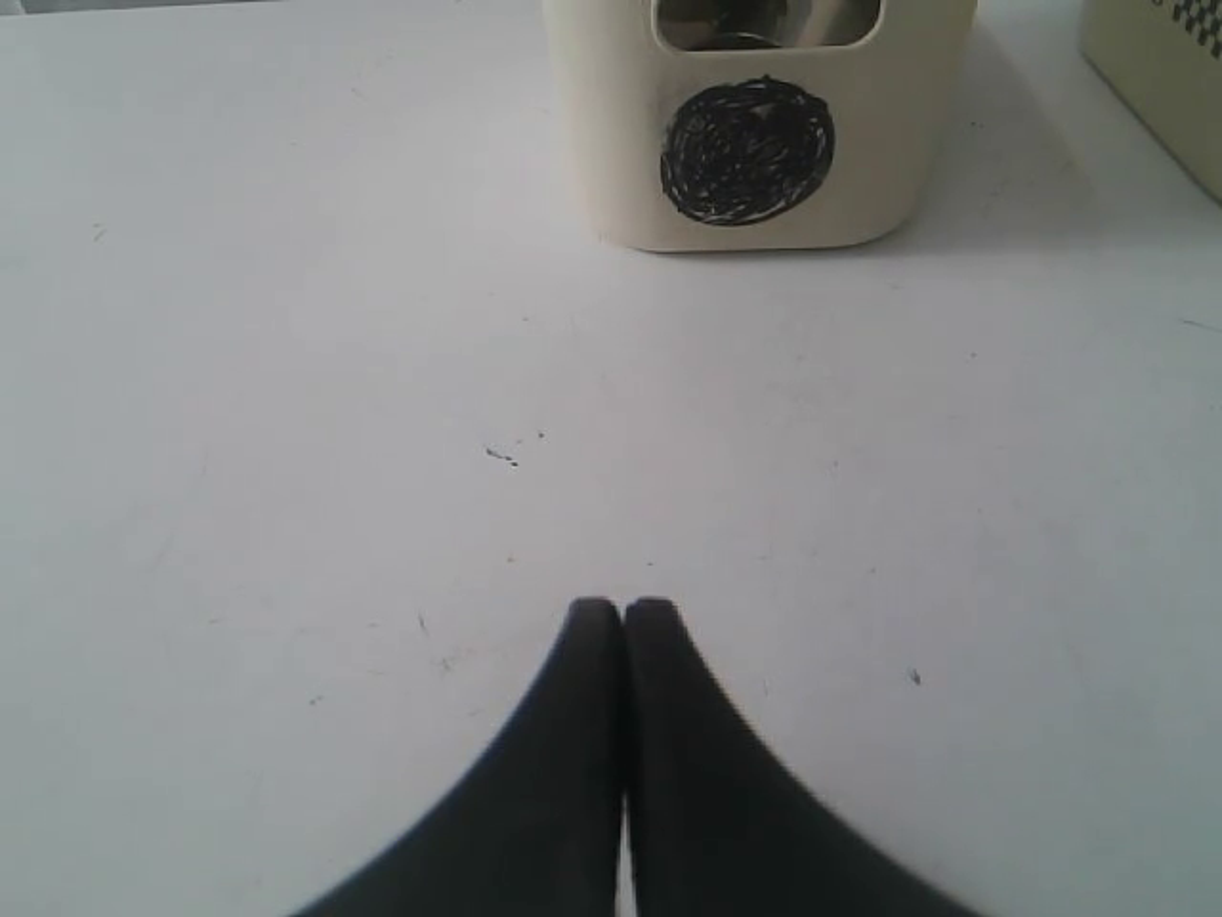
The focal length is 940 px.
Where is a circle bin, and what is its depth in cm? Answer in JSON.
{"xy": [732, 123], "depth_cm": 34.8}
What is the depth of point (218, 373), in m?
0.36
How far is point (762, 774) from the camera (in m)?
0.08
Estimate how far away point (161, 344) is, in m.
0.37
